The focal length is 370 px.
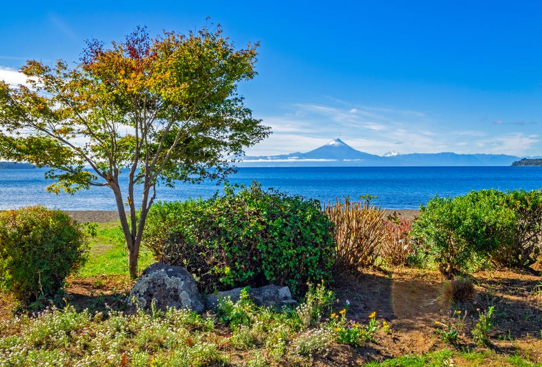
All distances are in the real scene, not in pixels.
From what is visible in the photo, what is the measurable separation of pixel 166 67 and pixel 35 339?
4923 millimetres

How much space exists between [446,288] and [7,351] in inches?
240

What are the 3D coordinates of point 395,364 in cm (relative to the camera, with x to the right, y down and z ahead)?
(138, 201, 412)

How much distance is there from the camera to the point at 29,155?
7.09 m

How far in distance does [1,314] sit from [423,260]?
25.2 ft

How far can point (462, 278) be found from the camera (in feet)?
20.7

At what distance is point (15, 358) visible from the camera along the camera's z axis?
400 centimetres

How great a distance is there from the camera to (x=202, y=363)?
4.07 metres

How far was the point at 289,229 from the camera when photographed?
20.1 feet

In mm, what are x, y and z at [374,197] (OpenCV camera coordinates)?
(2322, 315, 8329)

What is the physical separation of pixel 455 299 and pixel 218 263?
380 centimetres

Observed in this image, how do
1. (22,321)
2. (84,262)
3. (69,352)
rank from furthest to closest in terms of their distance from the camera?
(84,262)
(22,321)
(69,352)

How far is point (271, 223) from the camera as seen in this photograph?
19.5 feet

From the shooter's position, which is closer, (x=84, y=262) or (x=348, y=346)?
(x=348, y=346)

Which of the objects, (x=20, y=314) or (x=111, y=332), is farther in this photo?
(x=20, y=314)

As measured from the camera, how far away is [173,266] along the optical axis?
19.8 feet

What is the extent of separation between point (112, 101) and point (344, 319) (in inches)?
238

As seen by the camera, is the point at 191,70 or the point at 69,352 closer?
the point at 69,352

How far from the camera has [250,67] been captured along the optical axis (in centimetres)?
779

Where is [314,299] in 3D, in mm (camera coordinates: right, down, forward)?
(697, 1855, 5909)

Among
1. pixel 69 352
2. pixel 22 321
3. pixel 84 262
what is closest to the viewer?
pixel 69 352

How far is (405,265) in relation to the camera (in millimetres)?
8628

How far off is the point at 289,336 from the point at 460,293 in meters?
2.97
